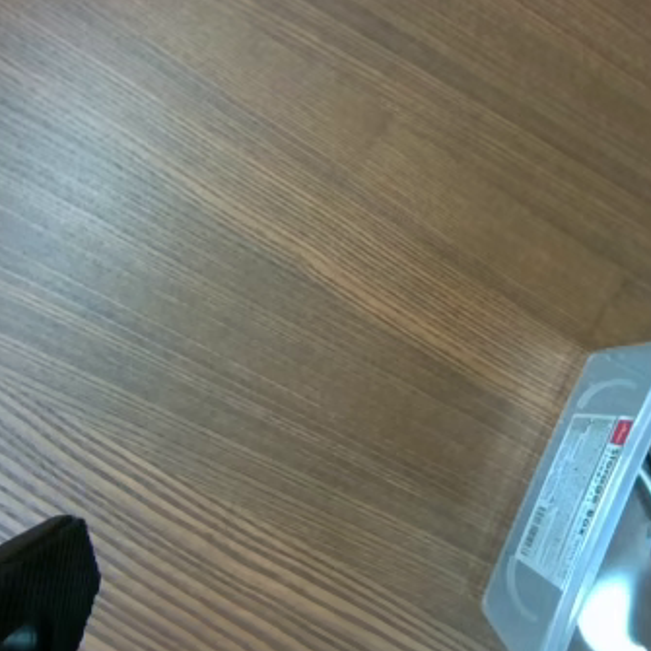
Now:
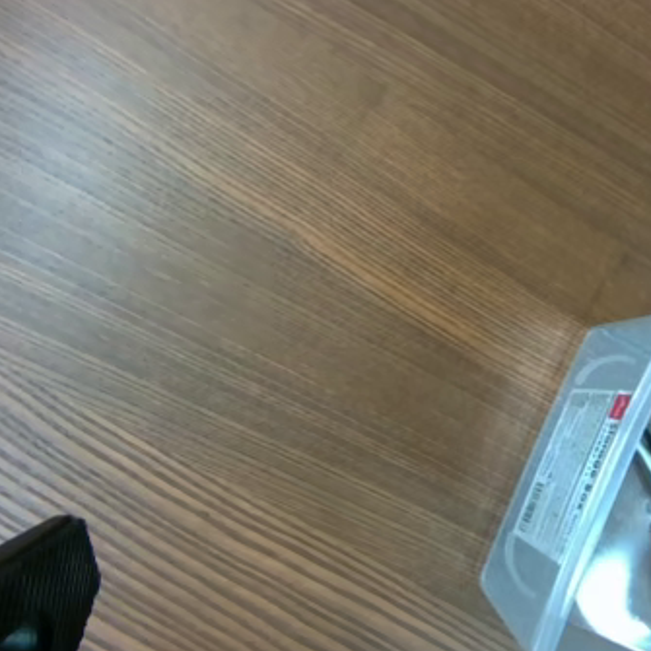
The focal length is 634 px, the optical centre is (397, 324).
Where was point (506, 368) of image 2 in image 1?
[508, 392]
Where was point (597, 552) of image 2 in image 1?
[599, 577]
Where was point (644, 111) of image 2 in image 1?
[644, 139]
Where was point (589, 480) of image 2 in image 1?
[591, 506]
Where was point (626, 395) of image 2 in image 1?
[628, 421]
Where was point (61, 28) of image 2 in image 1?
[75, 56]
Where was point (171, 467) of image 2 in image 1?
[176, 488]
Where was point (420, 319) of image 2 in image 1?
[424, 343]
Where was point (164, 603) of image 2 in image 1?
[166, 625]
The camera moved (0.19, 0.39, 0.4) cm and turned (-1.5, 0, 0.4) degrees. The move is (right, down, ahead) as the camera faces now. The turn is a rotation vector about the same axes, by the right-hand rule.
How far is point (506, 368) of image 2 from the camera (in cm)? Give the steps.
Match in image 1: (508, 392)
Lens distortion: small
Without the rotation = (508, 392) rotated by (1.5, 0, -0.4) degrees = (508, 374)
Disparity in y = 374 − 368 = 6 px, too small to triangulate
Estimated depth ≈ 34.9 cm
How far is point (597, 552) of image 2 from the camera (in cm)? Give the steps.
Match in image 1: (599, 577)
Lens distortion: small
Without the rotation = (599, 577) rotated by (1.5, 0, -0.4) degrees = (599, 557)
Disparity in y = 557 − 552 = 5 px, too small to triangulate
Estimated depth ≈ 35.5 cm
